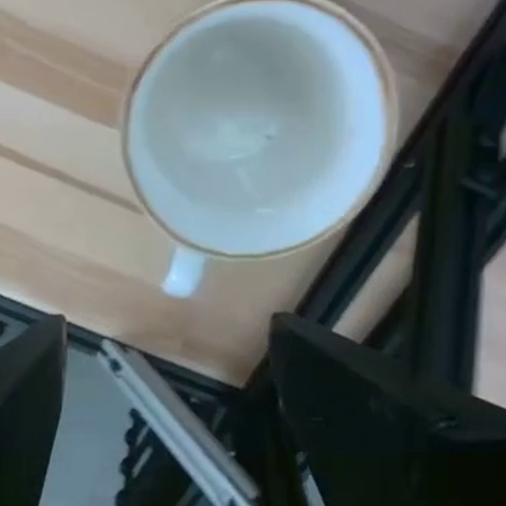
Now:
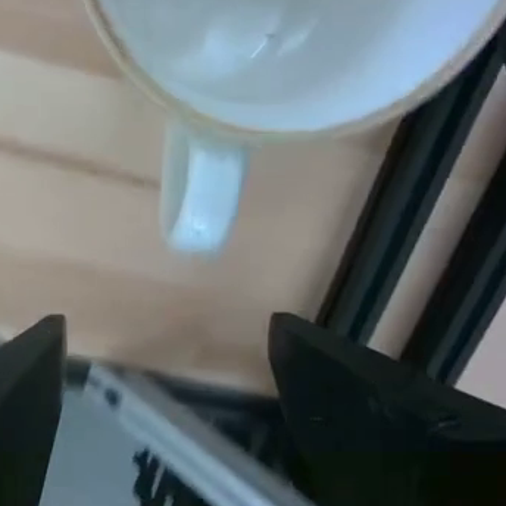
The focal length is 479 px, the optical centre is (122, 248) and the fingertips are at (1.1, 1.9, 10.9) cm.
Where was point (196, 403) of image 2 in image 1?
[176, 381]
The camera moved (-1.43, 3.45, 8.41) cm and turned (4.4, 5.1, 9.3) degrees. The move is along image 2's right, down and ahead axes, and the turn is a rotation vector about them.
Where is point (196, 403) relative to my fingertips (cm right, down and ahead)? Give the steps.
In image 1: (176, 381)
Lens distortion: small
With the camera's turn undone = (176, 381) rotated by (-4.4, -5.1, -9.3) degrees = (158, 413)
Parallax in x = 158 - 196 = -38 px
Pixels from centre = 158 - 122 = 36 px
Depth = (focal length · move right - pixels from centre · move ahead) / parallax = (479 · (-1.43) - 36 · 8.41) / (-38) = (-684.97 - 302.76) / (-38) = -987.73 / (-38) = 26.0 cm
Right of the camera = (x - centre x) · depth / focal length = (196 - 122) · 26.0 / 479 = 4.0 cm
Down from the camera = (y - centre y) · depth / focal length = (403 - 248) · 26.0 / 479 = 8.4 cm
From the fingertips = (right, down, depth) - fingertips = (4.0, 8.4, 26.0) - (1.1, 1.9, 10.9) = (2.9, 6.5, 15.1) cm
Between the fingers? no
